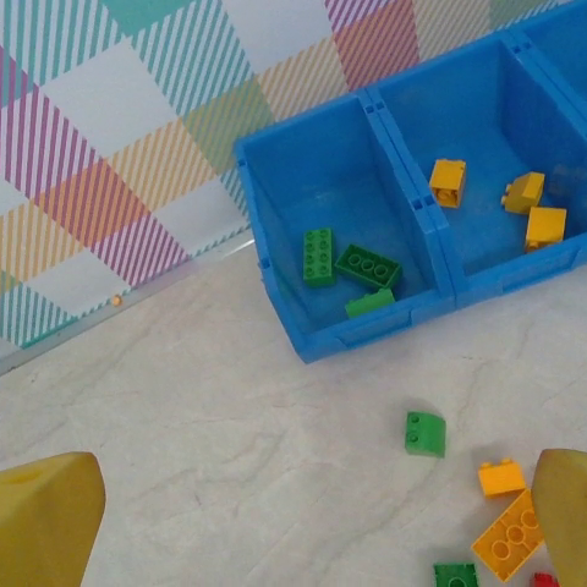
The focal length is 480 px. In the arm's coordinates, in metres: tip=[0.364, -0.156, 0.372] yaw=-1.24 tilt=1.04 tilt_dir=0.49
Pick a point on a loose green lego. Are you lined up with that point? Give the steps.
Loose green lego: at (426, 433)
Spot straight below the gripper: (431, 564)
Offset right in the image ≈ 0.010 m
Offset up in the image ≈ 0.096 m
Image right, in the arm's axes = (cos(yaw), sin(yaw)) = (cos(-1.24), sin(-1.24)) = (0.325, -0.946)
Image up, in the arm's axes = (-sin(yaw), cos(yaw)) = (0.946, 0.325)
Move = offset right × image right + offset up × image up = 0.010 × (0.325, -0.946) + 0.096 × (0.946, 0.325) = (0.094, 0.022) m
New position = tip + move = (0.364, -0.156) + (0.094, 0.022) = (0.458, -0.134) m
Distance to move = √(0.094² + 0.022²) = 0.097 m
Lined up (within 0.02 m)? 0.097 ≥ 0.02, so no
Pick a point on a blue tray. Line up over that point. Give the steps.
Blue tray: at (296, 332)
Spot straight below the gripper: (431, 564)
Offset right in the image ≈ -0.090 m
Offset up in the image ≈ 0.182 m
Image right, in the arm's axes = (cos(yaw), sin(yaw)) = (cos(-1.24), sin(-1.24)) = (0.325, -0.946)
Image up, in the arm's axes = (-sin(yaw), cos(yaw)) = (0.946, 0.325)
Move = offset right × image right + offset up × image up = -0.090 × (0.325, -0.946) + 0.182 × (0.946, 0.325) = (0.143, 0.144) m
New position = tip + move = (0.364, -0.156) + (0.143, 0.144) = (0.507, -0.012) m
Distance to move = √(0.143² + 0.144²) = 0.203 m
Lined up already (within 0.02 m)? 0.203 ≥ 0.02, so no
